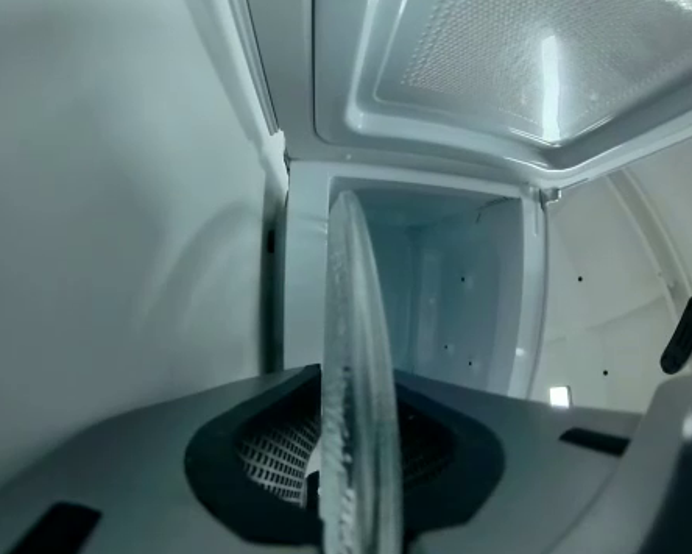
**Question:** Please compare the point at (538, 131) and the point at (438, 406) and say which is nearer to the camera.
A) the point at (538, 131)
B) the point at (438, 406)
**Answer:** B

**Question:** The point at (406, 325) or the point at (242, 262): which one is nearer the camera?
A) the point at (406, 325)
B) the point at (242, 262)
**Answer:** B

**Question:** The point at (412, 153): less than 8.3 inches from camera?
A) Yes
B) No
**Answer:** A

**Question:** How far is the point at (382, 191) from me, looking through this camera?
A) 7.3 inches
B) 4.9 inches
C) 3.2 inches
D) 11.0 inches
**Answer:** A

